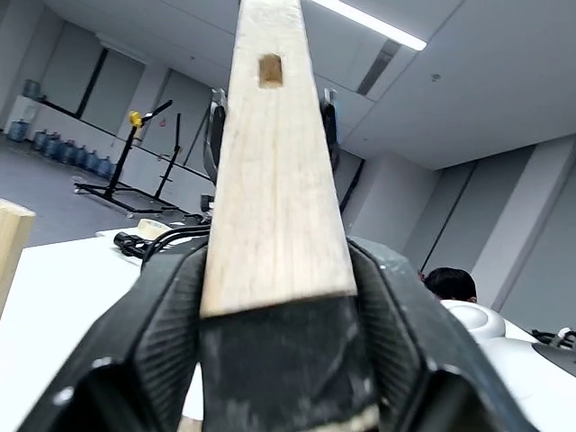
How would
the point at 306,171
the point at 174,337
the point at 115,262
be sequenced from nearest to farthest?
the point at 174,337
the point at 306,171
the point at 115,262

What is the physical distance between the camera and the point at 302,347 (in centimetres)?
6.6

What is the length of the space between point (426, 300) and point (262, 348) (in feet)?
0.130

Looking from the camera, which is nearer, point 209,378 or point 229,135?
point 209,378

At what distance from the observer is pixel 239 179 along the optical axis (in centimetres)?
8.9

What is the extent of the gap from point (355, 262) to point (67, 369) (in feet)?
0.221

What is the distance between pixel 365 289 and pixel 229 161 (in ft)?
0.201

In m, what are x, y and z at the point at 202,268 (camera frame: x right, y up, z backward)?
(-0.025, -0.011, -0.077)

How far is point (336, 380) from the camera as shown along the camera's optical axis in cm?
6.4

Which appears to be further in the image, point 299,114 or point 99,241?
point 99,241

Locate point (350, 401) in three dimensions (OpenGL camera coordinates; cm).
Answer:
(1.4, -4.0, -6.3)

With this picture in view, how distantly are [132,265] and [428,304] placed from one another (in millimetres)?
856

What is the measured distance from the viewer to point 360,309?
7.3 cm

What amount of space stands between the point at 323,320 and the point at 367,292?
1.4 cm

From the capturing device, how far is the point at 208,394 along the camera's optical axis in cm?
6.5

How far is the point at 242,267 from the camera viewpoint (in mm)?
73

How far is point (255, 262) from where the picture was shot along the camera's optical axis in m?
0.074

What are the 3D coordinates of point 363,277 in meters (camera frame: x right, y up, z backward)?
(0.020, -0.013, -0.073)

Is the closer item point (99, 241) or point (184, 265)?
point (184, 265)

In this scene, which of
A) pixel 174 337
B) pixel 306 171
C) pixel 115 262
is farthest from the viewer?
pixel 115 262

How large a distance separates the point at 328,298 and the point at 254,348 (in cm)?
2.2

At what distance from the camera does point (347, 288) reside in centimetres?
7.1

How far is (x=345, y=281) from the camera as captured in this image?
0.235 feet
